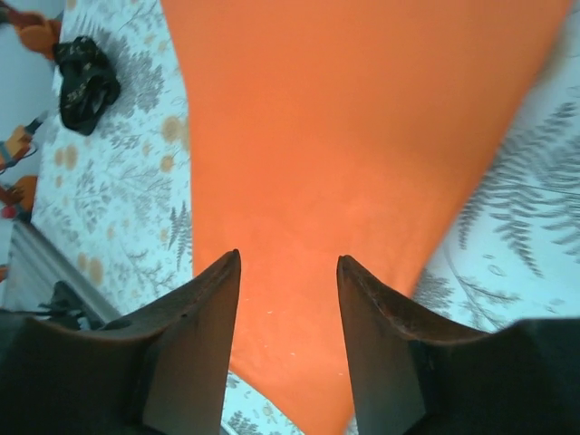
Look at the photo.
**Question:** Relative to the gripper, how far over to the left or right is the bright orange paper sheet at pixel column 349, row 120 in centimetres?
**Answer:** right 3.9 centimetres

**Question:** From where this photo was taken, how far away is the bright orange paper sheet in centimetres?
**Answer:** 23.6 centimetres

